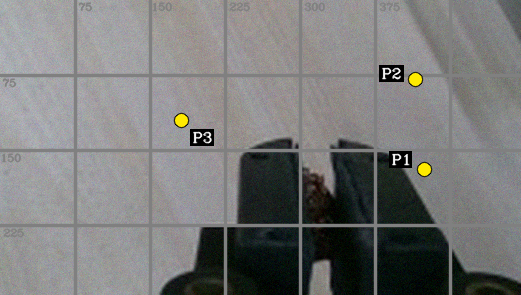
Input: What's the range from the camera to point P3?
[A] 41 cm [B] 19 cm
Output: B
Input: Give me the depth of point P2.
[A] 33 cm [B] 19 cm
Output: B
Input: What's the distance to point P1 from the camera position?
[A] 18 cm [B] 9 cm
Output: A
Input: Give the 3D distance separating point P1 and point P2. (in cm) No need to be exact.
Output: 3 cm
